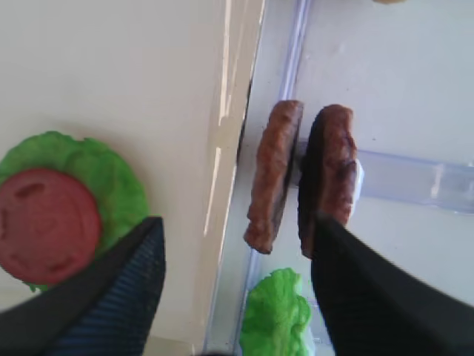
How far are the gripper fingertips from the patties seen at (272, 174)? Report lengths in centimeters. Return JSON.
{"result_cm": 6.0}
